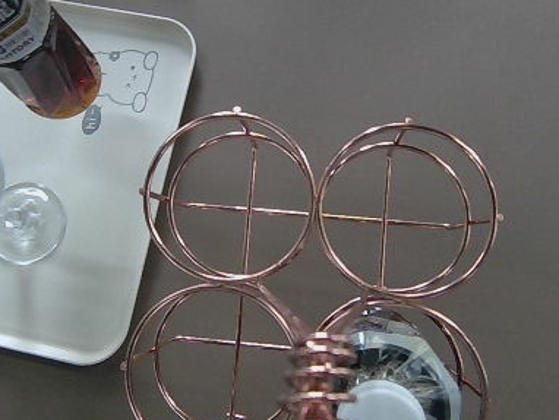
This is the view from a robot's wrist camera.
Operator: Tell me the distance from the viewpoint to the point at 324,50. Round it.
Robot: 23 inches
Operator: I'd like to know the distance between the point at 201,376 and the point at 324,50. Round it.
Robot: 12 inches
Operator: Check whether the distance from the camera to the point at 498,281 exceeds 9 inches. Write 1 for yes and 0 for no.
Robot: 1
